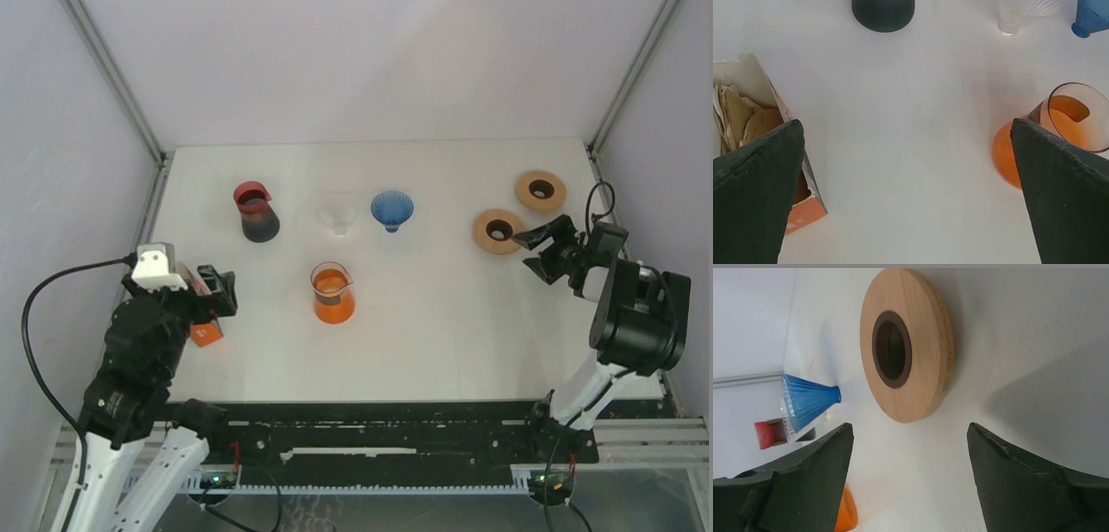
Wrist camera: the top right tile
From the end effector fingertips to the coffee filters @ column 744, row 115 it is 23 centimetres.
